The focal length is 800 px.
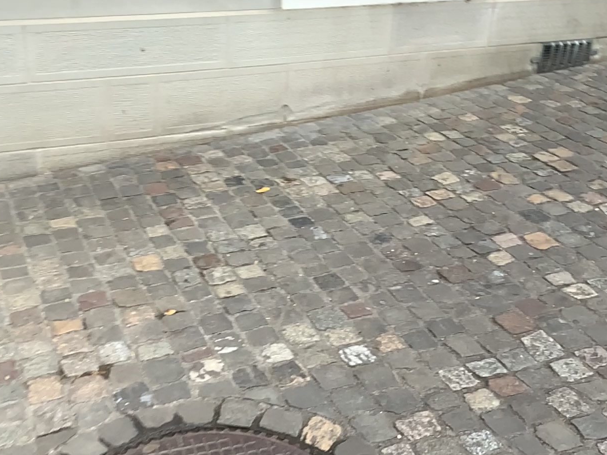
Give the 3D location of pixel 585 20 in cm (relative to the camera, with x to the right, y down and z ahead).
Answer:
(157, -115, 466)

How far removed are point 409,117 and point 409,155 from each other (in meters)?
0.48

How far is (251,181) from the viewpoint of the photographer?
3318mm

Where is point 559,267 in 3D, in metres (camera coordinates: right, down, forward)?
(0.85, 0.14, 2.73)

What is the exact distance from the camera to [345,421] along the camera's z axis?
6.59ft

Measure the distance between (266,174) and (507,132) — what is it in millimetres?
1206

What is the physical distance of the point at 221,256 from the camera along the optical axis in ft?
9.07

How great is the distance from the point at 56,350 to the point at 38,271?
1.61 ft

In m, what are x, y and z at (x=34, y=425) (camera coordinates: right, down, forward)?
(-0.67, 0.50, 1.95)

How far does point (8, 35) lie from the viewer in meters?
3.13

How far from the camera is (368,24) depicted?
3.94 meters

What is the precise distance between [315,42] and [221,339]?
1952 millimetres

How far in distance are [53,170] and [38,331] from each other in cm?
122

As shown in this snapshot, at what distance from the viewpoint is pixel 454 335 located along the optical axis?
236 cm

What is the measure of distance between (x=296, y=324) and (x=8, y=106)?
1.64 m

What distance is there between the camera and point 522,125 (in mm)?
3926

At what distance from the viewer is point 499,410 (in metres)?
2.06

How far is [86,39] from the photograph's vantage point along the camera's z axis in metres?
3.29
